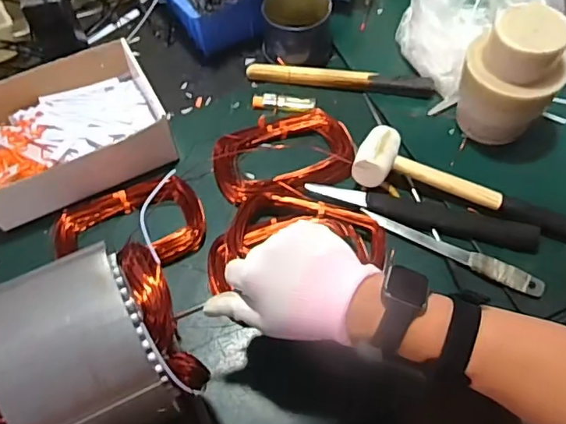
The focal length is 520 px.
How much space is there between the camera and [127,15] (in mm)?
847

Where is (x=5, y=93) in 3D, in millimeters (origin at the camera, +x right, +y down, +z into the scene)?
(-377, -161, 690)

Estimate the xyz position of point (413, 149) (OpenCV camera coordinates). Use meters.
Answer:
(0.173, -0.083, 0.699)

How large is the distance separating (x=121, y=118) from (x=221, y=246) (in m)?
0.244

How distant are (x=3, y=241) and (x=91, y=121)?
0.624ft

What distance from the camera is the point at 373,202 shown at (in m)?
0.625

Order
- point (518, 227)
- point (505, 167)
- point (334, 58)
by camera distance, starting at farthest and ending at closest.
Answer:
point (334, 58), point (505, 167), point (518, 227)

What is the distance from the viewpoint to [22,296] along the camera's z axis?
1.212 ft

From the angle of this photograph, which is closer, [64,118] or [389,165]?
[389,165]

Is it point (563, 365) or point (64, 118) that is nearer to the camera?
point (563, 365)

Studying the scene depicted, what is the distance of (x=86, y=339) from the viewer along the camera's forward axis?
0.354 metres

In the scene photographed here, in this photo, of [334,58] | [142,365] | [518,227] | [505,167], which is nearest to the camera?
[142,365]

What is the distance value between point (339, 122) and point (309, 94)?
74mm

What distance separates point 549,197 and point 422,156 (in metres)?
0.158

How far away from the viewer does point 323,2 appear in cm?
76.7

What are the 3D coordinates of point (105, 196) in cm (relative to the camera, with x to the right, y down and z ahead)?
(-22.6, -2.0, 64.9)

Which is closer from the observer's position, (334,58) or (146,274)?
(146,274)

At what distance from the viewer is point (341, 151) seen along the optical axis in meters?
0.669

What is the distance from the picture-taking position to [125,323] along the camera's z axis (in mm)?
362

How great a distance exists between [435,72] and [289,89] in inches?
7.92

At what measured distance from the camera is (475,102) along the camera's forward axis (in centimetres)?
64.6

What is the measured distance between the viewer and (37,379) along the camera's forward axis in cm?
34.6

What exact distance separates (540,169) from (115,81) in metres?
0.585
